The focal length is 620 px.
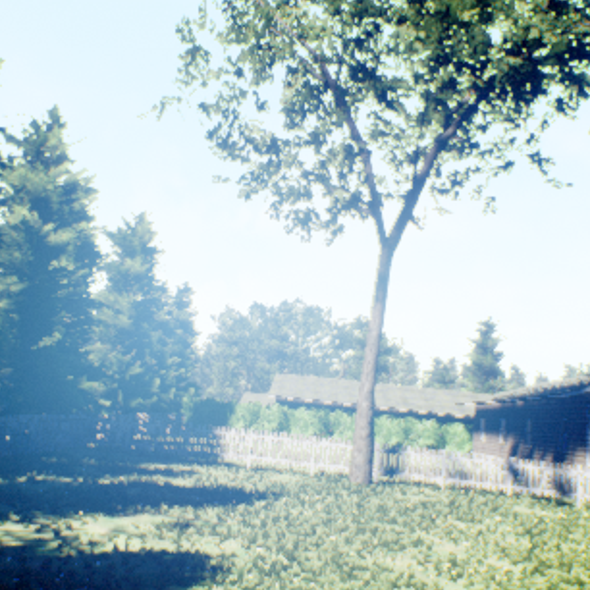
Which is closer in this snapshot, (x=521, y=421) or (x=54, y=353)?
(x=54, y=353)

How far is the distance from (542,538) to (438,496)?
6.44m

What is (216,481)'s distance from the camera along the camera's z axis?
17787 millimetres

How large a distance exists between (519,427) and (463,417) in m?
15.9

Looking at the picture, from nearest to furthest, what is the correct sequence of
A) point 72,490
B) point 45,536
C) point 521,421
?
point 45,536 < point 72,490 < point 521,421

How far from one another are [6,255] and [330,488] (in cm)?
1356

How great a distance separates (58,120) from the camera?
76.6ft

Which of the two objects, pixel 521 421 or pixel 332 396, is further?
pixel 332 396

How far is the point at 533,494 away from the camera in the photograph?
25.3m

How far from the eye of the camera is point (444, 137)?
23599mm

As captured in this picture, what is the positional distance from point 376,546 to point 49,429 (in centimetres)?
1375

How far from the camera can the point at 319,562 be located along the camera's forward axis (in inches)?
355

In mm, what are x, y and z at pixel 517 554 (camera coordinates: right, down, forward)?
(3954, 4646, 11188)

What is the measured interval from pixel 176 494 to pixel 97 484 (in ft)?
6.29

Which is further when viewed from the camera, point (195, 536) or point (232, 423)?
point (232, 423)

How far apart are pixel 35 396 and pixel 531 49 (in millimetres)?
21297

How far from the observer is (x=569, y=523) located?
1728cm

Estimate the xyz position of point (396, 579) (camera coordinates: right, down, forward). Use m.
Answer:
(1.41, 4.03, 8.78)

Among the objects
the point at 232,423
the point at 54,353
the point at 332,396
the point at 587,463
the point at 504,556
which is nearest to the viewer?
the point at 504,556

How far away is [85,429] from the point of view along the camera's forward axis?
2447 centimetres

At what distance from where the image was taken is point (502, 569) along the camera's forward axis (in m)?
10.4

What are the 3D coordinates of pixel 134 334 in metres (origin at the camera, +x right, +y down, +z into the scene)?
(-9.97, 2.45, 37.47)

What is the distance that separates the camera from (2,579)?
6.65m
